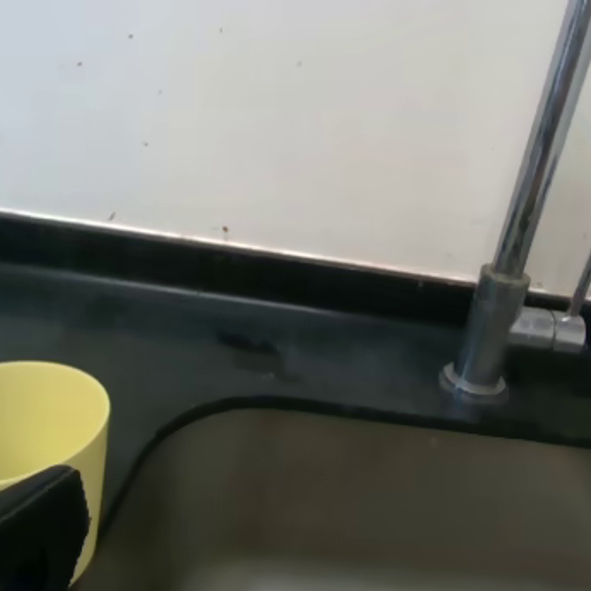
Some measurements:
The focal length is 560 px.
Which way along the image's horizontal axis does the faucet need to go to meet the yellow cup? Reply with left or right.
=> left
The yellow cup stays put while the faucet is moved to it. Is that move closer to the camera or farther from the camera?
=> closer
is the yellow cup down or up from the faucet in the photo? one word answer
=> down
